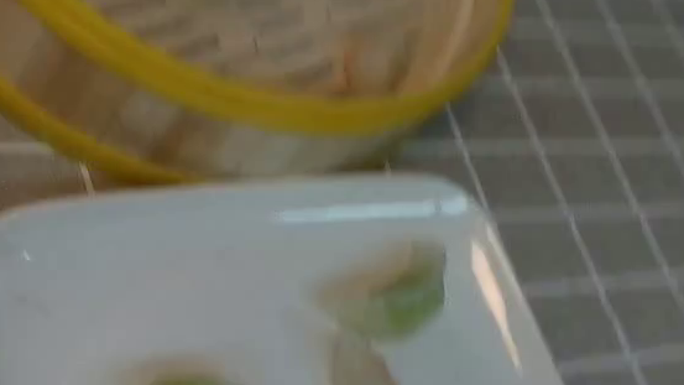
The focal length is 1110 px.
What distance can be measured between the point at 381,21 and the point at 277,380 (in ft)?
0.57

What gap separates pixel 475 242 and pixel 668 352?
131mm

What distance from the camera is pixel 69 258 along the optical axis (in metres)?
0.38

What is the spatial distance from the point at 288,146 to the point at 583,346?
0.587 feet

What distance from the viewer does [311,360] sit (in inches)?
16.28

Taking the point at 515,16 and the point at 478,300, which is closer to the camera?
the point at 478,300

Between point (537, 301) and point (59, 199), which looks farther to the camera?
point (537, 301)

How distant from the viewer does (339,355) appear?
1.374 ft

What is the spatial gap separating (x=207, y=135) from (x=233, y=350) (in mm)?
78

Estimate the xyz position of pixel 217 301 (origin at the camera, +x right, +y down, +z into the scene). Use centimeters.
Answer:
(-4.6, 4.0, 40.8)

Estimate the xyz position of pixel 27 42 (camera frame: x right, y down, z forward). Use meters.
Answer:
(-0.109, -0.052, 0.382)

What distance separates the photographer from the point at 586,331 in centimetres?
51.2

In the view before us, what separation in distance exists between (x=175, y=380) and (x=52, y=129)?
0.10 m

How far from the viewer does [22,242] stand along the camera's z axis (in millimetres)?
365

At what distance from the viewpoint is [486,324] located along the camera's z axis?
45.9 centimetres

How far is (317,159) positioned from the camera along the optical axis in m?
0.43

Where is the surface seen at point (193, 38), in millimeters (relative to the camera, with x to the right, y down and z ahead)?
(-57, -59, 429)

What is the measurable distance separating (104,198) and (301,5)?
138mm

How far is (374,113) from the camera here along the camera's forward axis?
0.41 meters

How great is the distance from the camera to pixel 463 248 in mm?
466

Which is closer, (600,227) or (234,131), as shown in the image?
(234,131)
